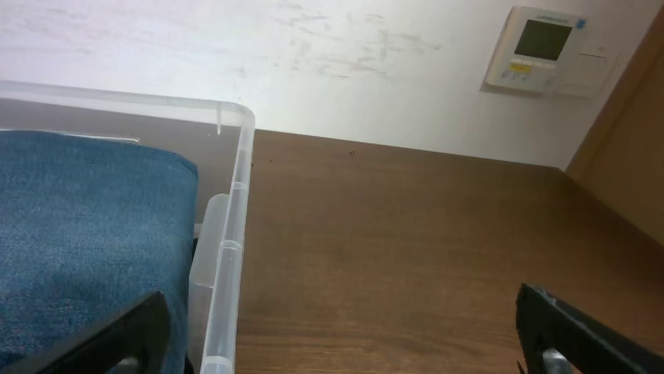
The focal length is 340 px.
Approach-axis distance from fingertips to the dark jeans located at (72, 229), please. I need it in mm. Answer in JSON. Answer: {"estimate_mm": 89}
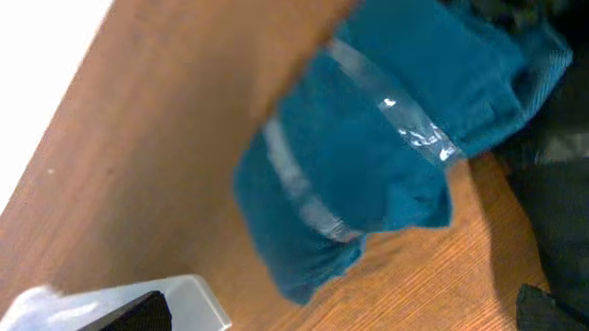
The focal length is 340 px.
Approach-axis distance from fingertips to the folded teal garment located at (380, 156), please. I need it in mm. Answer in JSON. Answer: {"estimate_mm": 111}
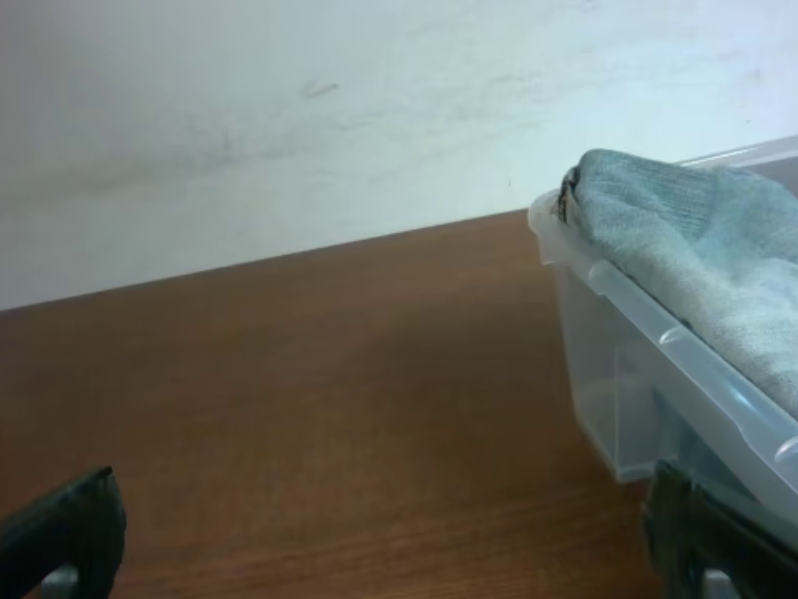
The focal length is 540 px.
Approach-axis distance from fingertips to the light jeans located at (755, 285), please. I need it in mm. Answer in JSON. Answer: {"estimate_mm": 99}
